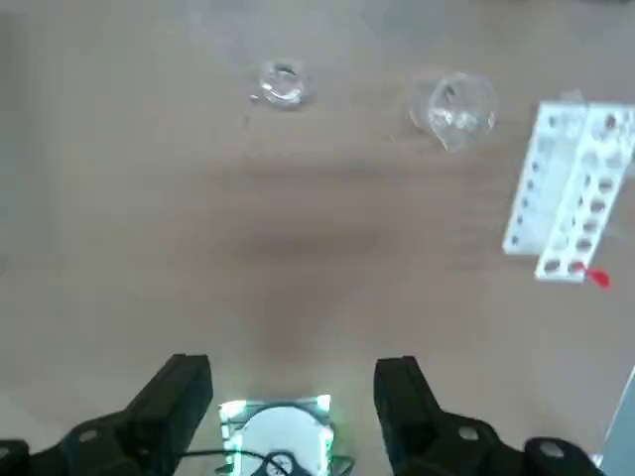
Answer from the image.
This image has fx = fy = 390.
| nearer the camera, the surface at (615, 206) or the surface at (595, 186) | the surface at (595, 186) |
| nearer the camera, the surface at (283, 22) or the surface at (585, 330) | the surface at (283, 22) |
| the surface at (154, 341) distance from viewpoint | 0.62 meters |
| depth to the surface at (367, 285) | 0.61 meters |
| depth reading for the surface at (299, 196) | 0.55 meters |
